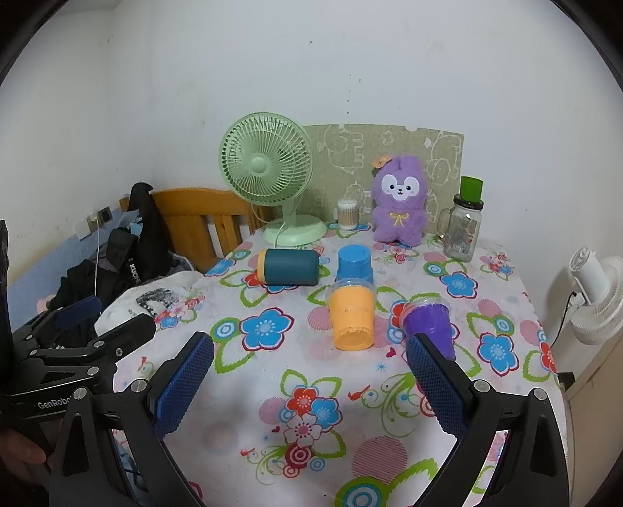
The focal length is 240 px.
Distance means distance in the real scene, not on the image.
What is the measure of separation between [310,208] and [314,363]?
509mm

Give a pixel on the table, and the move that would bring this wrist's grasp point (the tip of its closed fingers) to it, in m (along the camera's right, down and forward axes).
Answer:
(389, 410), offset (0.091, 0.129, 0.102)

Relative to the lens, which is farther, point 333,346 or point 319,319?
point 319,319

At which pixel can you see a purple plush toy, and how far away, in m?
[399, 203], 0.511 m

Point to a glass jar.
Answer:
(463, 230)

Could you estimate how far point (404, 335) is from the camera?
32.4 cm

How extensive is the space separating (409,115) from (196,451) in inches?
29.60

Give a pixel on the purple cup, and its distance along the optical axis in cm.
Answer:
[430,326], 26.0 cm

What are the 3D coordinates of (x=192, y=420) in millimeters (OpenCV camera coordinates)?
(-146, 190, 227)

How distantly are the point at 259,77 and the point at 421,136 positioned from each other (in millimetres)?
483

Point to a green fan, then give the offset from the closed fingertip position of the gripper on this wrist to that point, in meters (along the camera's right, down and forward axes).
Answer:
[267, 168], offset (-0.089, -0.239, 0.327)

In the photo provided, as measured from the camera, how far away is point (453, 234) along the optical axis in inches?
18.05

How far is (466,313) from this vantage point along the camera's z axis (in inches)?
13.40

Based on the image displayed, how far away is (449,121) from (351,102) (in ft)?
0.841

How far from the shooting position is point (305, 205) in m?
0.712

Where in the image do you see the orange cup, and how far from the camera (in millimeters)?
(352,318), 295 millimeters

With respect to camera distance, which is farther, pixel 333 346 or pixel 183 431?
pixel 333 346

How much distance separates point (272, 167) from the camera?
0.457 metres

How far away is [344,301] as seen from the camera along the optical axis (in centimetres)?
31.5

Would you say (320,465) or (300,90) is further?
(300,90)

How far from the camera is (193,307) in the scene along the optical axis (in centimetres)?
41.6

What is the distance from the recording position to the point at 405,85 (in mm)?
428

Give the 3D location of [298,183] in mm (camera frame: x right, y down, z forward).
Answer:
(-26, -179, 491)
